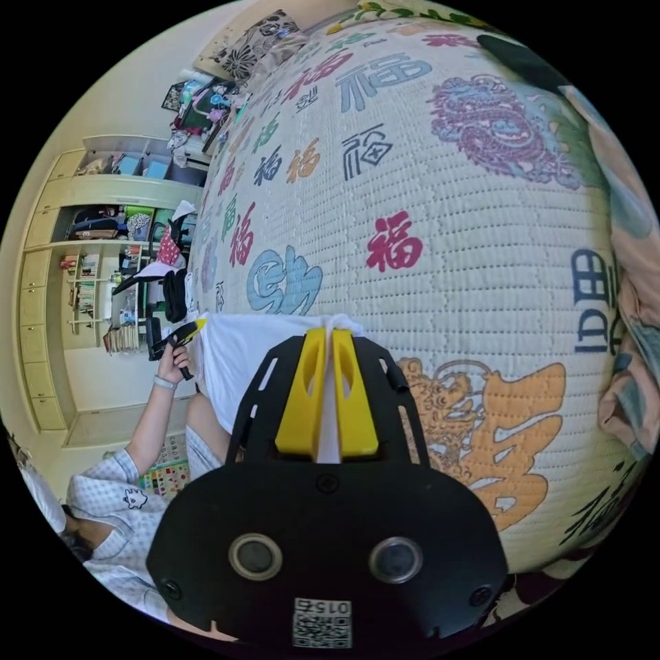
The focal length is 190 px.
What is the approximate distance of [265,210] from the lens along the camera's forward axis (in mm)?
228

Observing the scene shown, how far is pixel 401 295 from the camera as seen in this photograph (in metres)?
0.124

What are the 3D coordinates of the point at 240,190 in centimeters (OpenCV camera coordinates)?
(-17.7, -28.1, 29.1)

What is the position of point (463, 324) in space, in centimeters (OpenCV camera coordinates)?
(7.8, -0.7, 9.9)

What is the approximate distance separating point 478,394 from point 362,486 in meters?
0.094

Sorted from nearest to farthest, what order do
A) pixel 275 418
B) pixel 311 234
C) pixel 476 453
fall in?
pixel 275 418 < pixel 476 453 < pixel 311 234

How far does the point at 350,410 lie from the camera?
0.232ft

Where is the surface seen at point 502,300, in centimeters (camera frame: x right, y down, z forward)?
(9.6, -2.0, 8.3)

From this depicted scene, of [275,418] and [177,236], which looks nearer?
[275,418]

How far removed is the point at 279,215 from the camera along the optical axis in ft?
0.681

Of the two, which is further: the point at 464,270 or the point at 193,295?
the point at 193,295

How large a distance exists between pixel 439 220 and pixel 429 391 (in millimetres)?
112

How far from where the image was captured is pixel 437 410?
11.1cm

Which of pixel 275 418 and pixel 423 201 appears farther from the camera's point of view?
pixel 423 201

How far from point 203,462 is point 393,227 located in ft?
2.041

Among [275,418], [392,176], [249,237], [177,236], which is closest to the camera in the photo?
[275,418]

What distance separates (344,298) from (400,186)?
9.9 centimetres

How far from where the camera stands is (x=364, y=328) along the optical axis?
0.146 m

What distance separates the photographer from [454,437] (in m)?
0.102

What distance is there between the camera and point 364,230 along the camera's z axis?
13.8cm

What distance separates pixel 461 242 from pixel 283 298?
6.94 inches

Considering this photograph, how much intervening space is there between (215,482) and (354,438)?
0.156ft

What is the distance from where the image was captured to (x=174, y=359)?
1.299 feet
